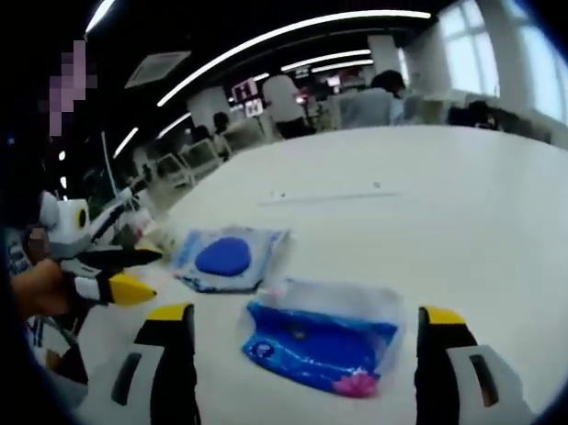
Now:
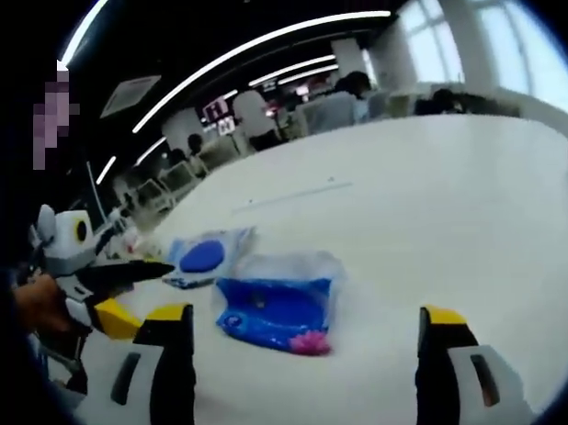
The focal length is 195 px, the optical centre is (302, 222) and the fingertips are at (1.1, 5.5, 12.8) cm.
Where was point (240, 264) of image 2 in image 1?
[280, 291]
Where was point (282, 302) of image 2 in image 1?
[327, 337]
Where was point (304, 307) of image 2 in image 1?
[354, 348]
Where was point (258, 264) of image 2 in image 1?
[303, 293]
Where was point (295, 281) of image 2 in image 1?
[349, 319]
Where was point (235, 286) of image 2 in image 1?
[271, 314]
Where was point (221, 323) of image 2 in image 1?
[249, 351]
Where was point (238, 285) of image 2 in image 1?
[275, 313]
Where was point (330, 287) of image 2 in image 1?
[395, 335]
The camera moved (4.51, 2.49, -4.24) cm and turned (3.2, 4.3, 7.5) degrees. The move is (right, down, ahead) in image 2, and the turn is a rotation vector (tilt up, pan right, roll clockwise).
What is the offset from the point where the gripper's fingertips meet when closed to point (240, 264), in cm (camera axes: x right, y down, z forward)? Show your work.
In image 1: (280, 291)
Lens distortion: small
Corrected for the turn = (280, 291) rotated by (-3.2, -4.3, -7.5) degrees = (275, 308)
Disparity in y = 308 − 264 = 44 px
Pixels from centre = 308 − 222 = 86 px
Depth = (focal length × move down − pixels from centre × move ahead) ÷ disparity = (195 × 2.49 − 86 × (-4.24)) ÷ 44 = (485.55 − (-364.64)) ÷ 44 = 850.19 ÷ 44 = 19.3 cm
Right of the camera ≈ -6.5 cm
Down from the camera ≈ 4.4 cm
Offset = (right, down, depth) − fingertips = (-6.5, 4.4, 19.3) − (1.1, 5.5, 12.8) = (-7.6, -1.1, 6.5) cm
Between the fingers? no
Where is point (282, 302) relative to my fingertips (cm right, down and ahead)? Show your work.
In image 1: (327, 337)
Lens distortion: too large to triangulate
Estimated depth ≈ 18.7 cm
Right of the camera ≈ -2.1 cm
Down from the camera ≈ 8.2 cm
Offset = (right, down, depth) − fingertips = (-2.1, 8.2, 18.7) − (1.1, 5.5, 12.8) = (-3.2, 2.7, 5.9) cm
Between the fingers? no
